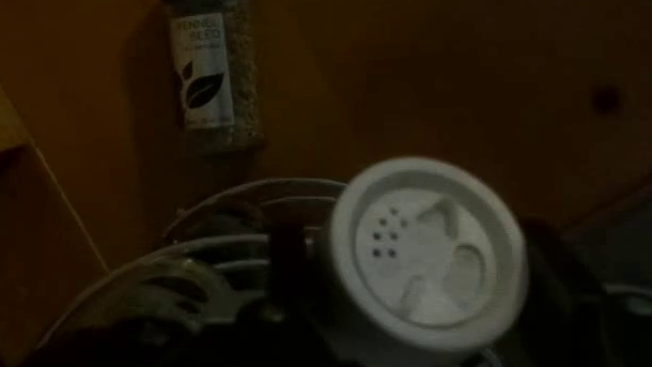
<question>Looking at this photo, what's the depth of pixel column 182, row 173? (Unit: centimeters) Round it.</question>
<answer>41</answer>
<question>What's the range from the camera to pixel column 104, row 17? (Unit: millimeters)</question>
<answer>397</answer>
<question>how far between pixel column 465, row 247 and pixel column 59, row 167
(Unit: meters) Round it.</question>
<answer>0.31</answer>
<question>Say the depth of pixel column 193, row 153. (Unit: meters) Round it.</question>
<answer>0.37</answer>
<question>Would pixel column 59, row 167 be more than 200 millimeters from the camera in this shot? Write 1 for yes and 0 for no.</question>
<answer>1</answer>
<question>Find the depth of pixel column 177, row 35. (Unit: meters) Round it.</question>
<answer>0.36</answer>
